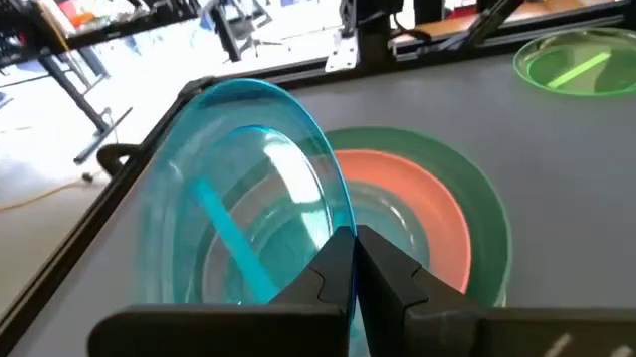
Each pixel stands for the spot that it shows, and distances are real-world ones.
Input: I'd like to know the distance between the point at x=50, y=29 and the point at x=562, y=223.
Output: The point at x=562, y=223 lies at a distance from the point at x=50, y=29 of about 229.4 centimetres.
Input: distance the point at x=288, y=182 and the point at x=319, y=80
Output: Going straight from the point at x=288, y=182 to the point at x=319, y=80 covers 43.8 centimetres.
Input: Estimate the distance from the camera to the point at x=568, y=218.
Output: The depth at the point at x=568, y=218 is 27.6 centimetres.
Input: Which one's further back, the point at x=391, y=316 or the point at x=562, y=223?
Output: Between the point at x=562, y=223 and the point at x=391, y=316, the one that lies farther from the camera is the point at x=562, y=223.
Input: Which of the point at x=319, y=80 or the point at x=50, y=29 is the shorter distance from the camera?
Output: From the camera's viewpoint, the closer of the point at x=319, y=80 and the point at x=50, y=29 is the point at x=319, y=80.
